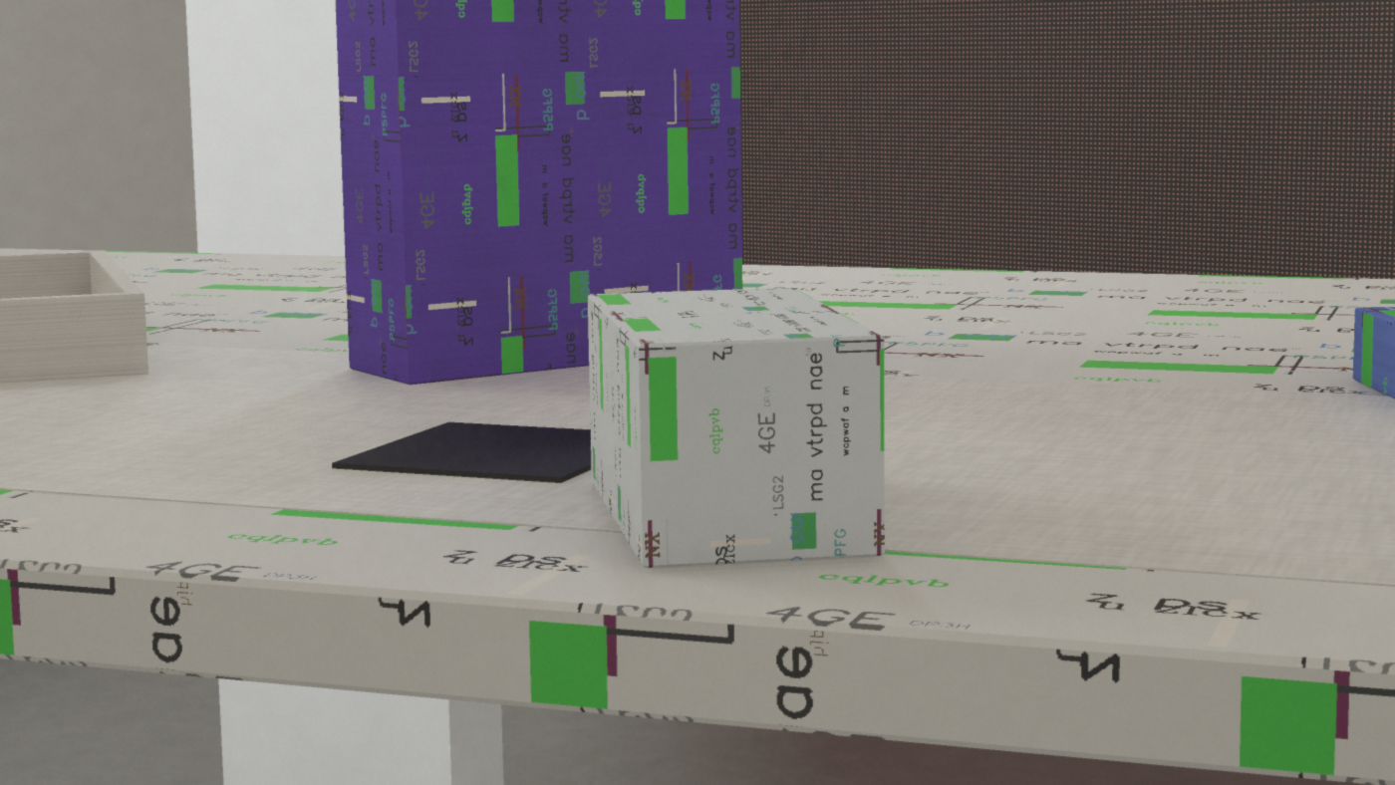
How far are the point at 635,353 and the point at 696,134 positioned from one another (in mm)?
414

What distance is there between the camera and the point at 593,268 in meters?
1.026

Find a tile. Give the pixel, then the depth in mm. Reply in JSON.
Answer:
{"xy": [482, 453], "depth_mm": 814}

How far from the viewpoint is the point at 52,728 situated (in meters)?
3.393

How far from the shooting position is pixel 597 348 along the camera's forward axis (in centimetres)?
73.7

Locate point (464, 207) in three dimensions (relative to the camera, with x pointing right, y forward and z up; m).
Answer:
(-0.098, 0.988, 0.078)

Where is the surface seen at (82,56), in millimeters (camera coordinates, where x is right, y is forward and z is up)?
(-1004, 3827, 549)

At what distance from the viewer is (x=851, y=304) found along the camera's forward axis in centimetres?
124.4

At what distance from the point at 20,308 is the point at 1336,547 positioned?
0.588 meters

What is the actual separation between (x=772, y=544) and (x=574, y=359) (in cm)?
38.5

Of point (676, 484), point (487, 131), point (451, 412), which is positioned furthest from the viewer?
point (487, 131)

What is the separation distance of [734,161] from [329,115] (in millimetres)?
1492

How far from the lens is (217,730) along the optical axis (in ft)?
11.060

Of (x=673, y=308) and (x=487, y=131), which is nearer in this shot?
(x=673, y=308)

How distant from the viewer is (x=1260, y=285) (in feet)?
4.272

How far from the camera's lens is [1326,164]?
428.0 centimetres

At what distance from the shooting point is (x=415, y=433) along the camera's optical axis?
2.808 ft

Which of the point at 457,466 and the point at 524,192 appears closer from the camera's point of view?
the point at 457,466
